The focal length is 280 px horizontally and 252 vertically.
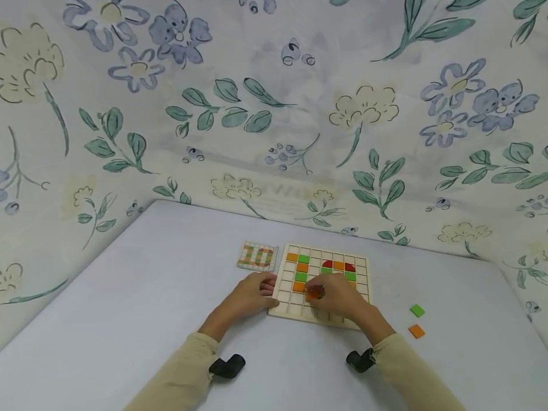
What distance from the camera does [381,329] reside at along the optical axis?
444 mm

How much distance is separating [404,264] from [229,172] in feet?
1.708

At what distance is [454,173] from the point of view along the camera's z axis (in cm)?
58.2

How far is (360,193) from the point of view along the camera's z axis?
66.9 cm

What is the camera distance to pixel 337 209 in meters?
0.717

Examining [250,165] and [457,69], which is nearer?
[457,69]

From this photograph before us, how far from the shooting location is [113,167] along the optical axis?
2.107 ft

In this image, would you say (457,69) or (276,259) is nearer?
(457,69)

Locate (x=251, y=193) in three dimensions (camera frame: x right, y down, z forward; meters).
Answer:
(-0.056, -0.034, 0.738)

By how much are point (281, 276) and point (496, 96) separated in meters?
0.592

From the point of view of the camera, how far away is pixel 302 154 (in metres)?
0.628

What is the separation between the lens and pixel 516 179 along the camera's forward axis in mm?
539

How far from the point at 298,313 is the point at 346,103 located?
1.562 feet

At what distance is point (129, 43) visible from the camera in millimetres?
508

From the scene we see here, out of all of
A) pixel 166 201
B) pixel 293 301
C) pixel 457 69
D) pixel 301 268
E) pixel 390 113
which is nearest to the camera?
pixel 457 69

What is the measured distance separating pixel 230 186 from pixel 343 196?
0.288 meters

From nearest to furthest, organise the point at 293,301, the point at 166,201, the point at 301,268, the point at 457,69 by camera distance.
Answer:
the point at 457,69 → the point at 293,301 → the point at 301,268 → the point at 166,201

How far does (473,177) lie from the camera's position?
0.582m

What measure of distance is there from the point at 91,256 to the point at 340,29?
0.670 m

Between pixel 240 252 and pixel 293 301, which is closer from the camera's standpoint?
pixel 293 301

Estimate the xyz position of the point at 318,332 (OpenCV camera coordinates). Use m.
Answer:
(0.085, 0.271, 0.532)

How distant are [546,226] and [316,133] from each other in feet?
1.897

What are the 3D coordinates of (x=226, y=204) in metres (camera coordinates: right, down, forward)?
(-0.126, -0.004, 0.785)
